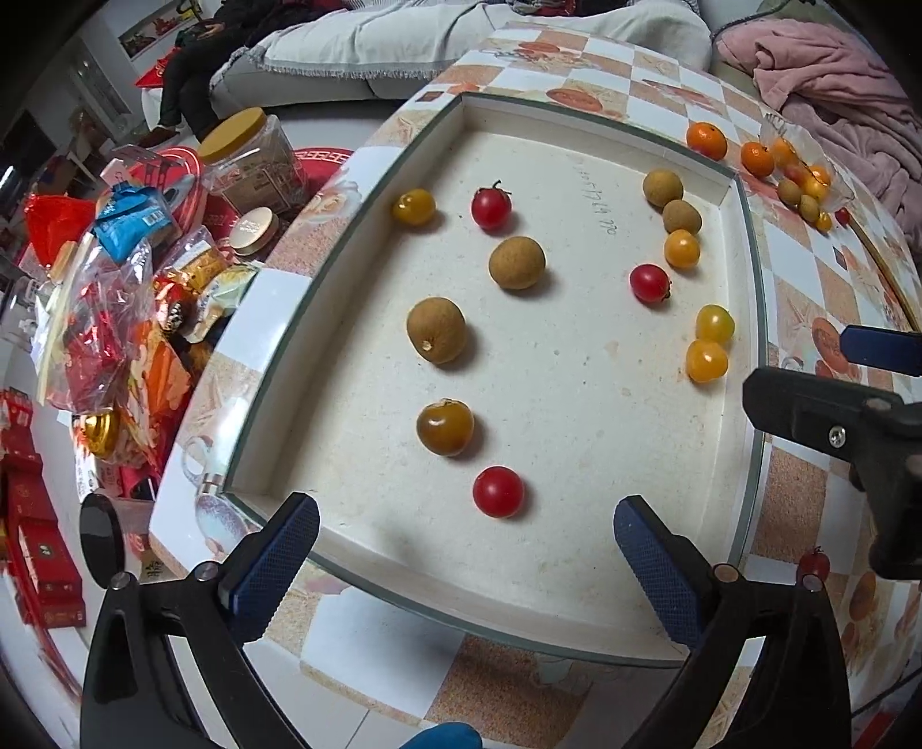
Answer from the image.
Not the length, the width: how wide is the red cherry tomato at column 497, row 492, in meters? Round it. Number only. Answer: 0.02
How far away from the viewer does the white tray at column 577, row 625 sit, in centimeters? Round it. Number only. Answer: 12
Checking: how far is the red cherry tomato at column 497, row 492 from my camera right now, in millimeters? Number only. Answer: 128
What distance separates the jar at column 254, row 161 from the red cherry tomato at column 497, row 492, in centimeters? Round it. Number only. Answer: 49
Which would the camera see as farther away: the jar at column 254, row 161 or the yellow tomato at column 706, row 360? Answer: jar
